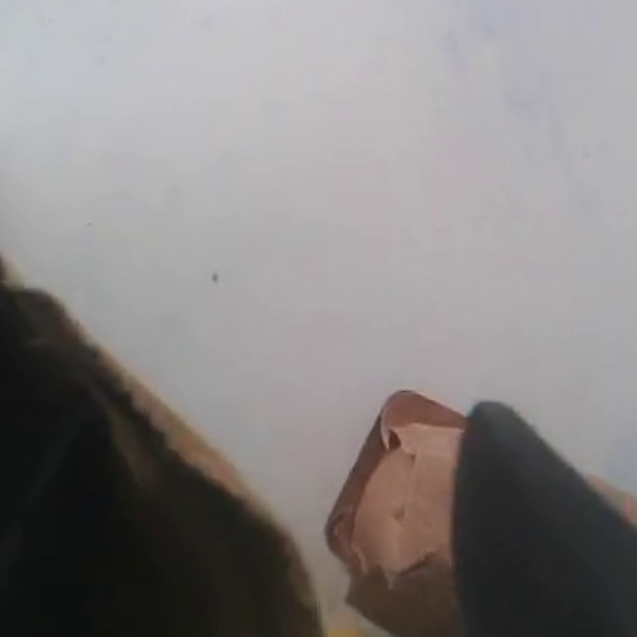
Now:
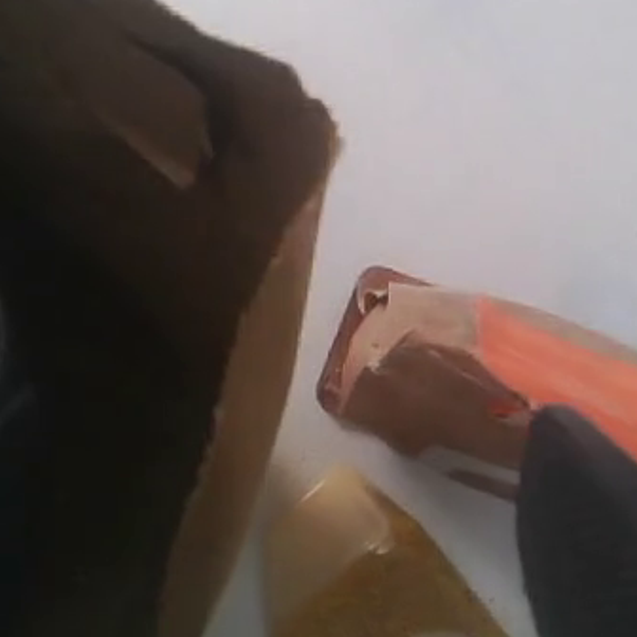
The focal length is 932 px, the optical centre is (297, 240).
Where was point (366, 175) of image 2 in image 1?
[401, 284]
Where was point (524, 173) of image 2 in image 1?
[580, 298]
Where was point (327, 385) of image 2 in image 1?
[336, 530]
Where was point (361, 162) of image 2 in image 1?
[396, 268]
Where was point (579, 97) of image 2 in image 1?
out of view
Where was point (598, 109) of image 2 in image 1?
out of view
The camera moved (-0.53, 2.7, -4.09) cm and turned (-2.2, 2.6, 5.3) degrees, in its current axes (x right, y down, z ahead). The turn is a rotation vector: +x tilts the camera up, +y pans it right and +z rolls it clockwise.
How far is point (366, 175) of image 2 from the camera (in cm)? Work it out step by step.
In image 1: (401, 284)
Lens distortion: small
Without the rotation = (401, 284) rotated by (2.2, -2.6, -5.3) degrees = (360, 240)
Shift in y = 240 - 175 = 65 px
Pixels from centre = 240 - 240 = 0 px
Depth = (focal length · move down - pixels from centre · move ahead) / shift = (932 · 2.7 - 0 · (-4.09)) / 65 = (2516.4 - 0) / 65 = 2516.4 / 65 = 38.7 cm
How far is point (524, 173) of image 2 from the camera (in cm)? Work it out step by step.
In image 1: (580, 298)
Lens distortion: small
Without the rotation = (580, 298) rotated by (2.2, -2.6, -5.3) degrees = (537, 238)
Shift in y = 238 - 173 = 65 px
Pixels from centre = 238 - 240 = -2 px
Depth = (focal length · move down - pixels from centre · move ahead) / shift = (932 · 2.7 - (-2) · (-4.09)) / 65 = (2516.4 - 8.18) / 65 = 2508.22 / 65 = 38.6 cm
